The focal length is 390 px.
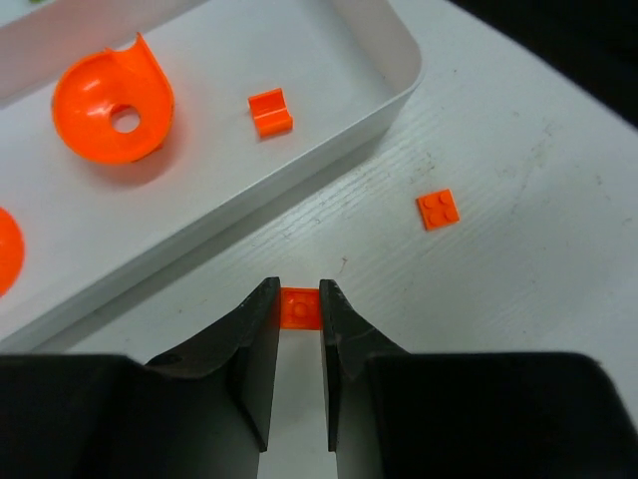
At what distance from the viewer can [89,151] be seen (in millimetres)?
153

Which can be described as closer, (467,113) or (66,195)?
(66,195)

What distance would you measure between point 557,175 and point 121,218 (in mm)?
207

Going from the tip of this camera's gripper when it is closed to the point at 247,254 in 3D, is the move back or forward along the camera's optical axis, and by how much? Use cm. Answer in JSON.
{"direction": "forward", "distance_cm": 2.5}

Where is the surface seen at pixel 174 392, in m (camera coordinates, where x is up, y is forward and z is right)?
(-0.017, 0.044, -0.017)

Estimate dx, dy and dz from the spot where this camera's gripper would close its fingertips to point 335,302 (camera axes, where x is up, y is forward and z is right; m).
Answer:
(-0.001, -0.034, 0.010)

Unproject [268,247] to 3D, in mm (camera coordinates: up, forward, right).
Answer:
(-1, 176, -24)

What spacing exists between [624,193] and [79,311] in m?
0.258

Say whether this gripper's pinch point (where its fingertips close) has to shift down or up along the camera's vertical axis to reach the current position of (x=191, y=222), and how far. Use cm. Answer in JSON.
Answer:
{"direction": "up", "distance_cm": 2.4}

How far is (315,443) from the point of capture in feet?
0.553

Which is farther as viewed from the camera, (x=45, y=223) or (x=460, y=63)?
(x=460, y=63)

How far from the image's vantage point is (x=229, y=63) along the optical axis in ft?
0.593

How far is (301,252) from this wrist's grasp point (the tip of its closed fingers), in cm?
3.0

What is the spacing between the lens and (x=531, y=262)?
18.5cm

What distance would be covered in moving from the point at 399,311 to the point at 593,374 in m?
0.147

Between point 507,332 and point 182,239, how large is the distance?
150mm

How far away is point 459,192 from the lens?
18.6 centimetres

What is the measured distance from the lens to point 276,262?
17.5 cm

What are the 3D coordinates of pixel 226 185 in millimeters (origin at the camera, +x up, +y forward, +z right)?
(27, 175, -42)

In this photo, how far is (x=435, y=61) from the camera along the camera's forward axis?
0.192 m

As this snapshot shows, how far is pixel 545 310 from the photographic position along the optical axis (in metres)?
0.183

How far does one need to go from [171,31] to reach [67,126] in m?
0.067

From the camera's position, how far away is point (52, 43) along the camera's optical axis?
15.9 centimetres

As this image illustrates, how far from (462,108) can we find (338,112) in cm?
6.2

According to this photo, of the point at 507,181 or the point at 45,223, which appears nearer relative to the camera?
the point at 45,223
